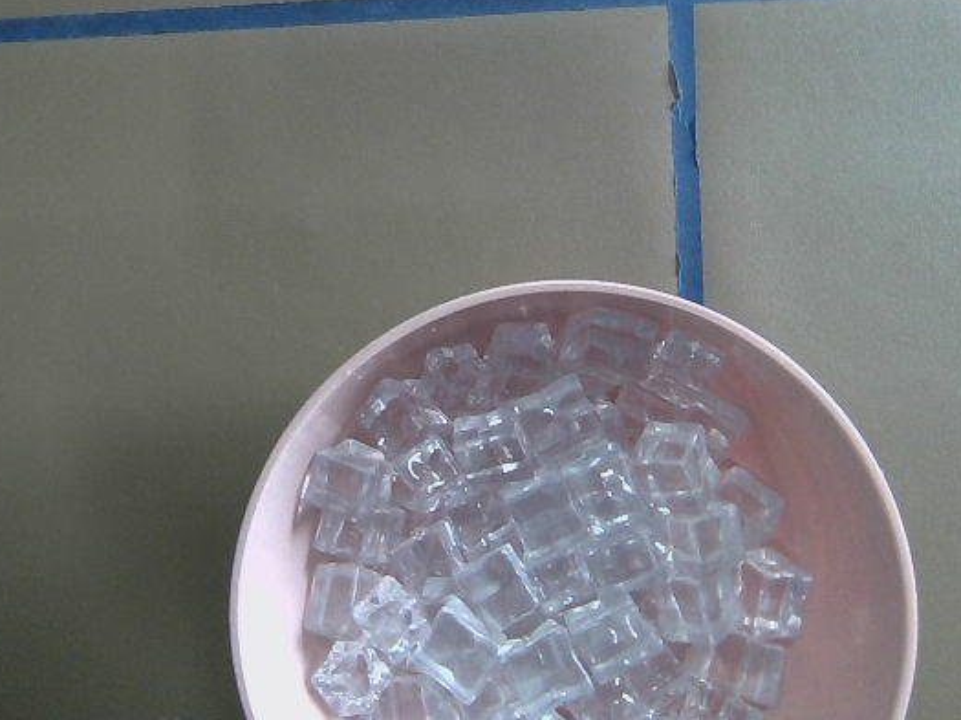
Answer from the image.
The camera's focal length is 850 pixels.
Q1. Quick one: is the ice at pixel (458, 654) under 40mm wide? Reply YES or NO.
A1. YES

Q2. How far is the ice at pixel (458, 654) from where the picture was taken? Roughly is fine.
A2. ~288mm

